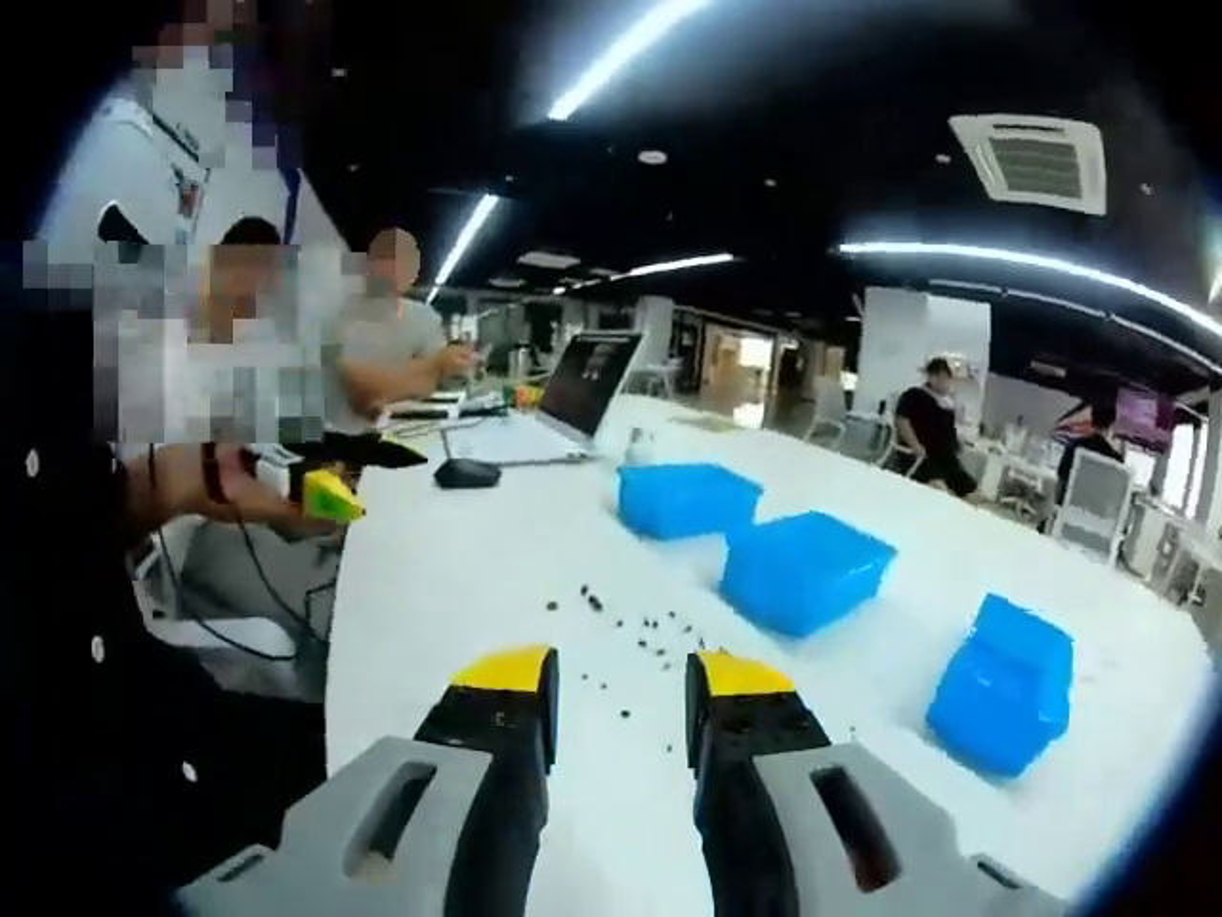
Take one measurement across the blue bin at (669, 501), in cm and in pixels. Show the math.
Real size ≈ 17.5 cm
Edges: (619, 502), (757, 502)
Size in the image = 757 - 619 = 138 px
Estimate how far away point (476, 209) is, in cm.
355.0
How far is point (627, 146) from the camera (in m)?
2.409
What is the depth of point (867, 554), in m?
0.363
